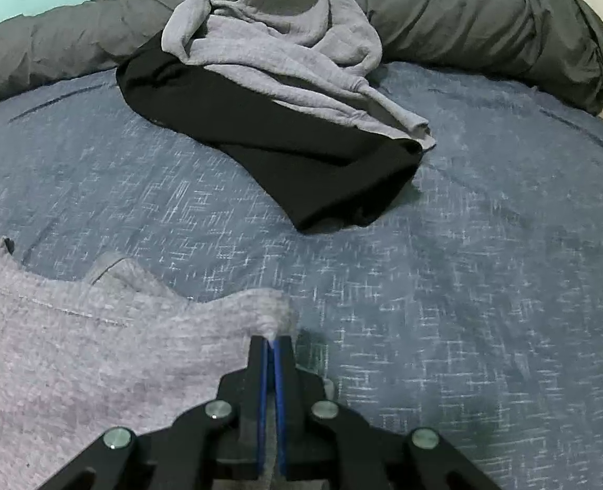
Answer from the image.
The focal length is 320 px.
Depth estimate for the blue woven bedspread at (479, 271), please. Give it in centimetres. Roughly 21.2 cm.
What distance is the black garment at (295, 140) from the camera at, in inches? Roughly 11.3 in.
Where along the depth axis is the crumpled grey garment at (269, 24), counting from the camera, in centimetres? Roughly 40.9 cm.
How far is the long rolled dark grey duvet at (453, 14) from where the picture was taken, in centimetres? Roughly 41.8 cm.
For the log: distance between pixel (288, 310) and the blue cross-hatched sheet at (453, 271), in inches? Roughly 5.3 in.
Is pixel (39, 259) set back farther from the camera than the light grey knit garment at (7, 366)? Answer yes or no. Yes.
